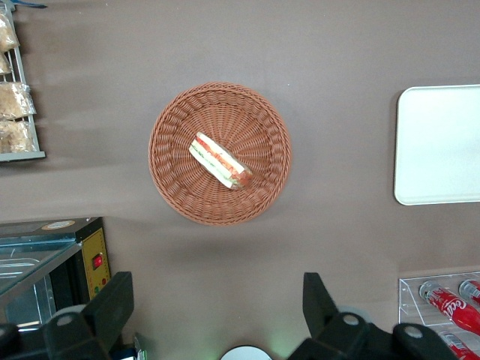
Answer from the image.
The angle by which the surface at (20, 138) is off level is 11°.
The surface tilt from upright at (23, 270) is 1°.
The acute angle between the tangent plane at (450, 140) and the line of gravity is 89°.
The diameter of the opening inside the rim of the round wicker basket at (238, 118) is 272mm.
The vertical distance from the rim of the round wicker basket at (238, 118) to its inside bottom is 43mm.
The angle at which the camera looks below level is 82°.
